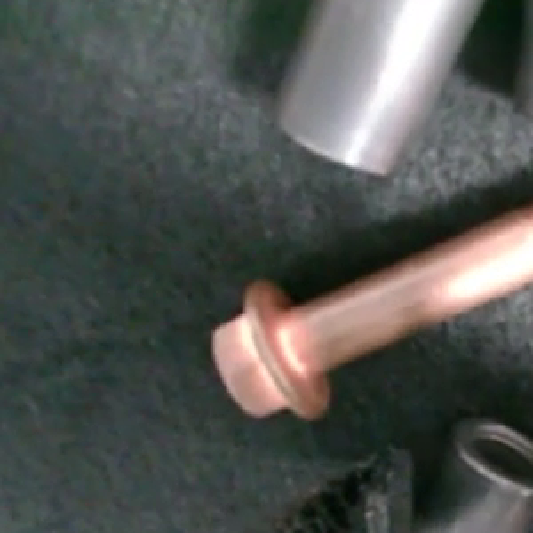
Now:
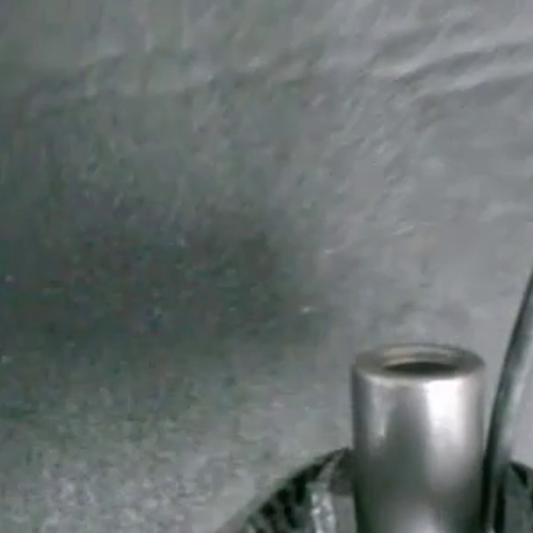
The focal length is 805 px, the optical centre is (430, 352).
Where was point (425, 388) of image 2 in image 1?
moved
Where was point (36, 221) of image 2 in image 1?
out of view
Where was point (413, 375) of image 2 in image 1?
moved
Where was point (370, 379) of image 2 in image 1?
moved
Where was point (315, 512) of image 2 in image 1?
on the gripper
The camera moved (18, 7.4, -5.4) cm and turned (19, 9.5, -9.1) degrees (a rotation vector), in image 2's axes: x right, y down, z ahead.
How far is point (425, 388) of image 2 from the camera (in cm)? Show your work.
Match in image 1: it moved, so can't triangulate
Depth by eye ≈ 11.2 cm
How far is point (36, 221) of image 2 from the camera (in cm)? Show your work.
Match in image 1: out of view, so can't triangulate
Depth by eye ≈ 18.4 cm
